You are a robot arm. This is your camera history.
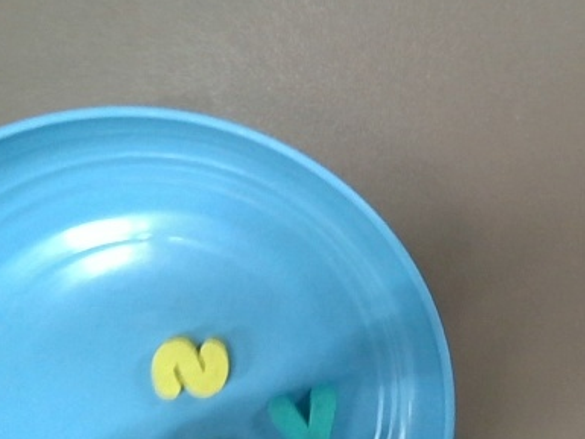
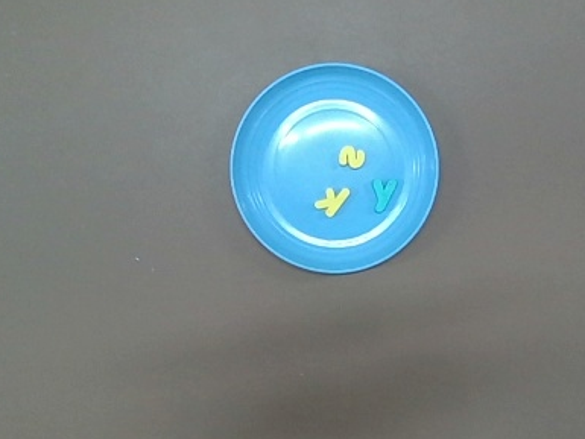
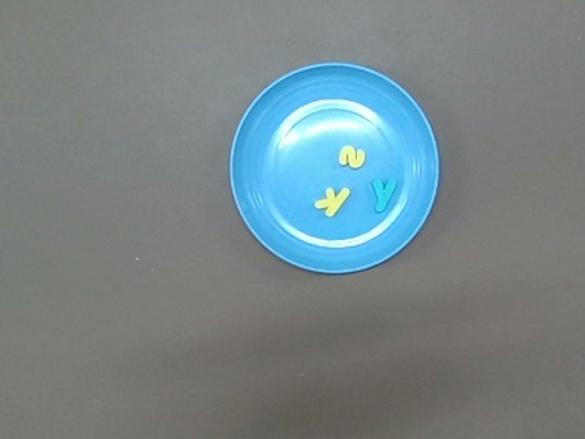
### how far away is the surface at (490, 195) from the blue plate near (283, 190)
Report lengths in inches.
~8.1 inches

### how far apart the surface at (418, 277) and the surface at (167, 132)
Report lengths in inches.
~11.2 inches

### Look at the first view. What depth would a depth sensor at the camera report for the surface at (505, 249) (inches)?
~8.5 inches

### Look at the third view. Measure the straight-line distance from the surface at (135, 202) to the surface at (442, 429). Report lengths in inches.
~15.4 inches

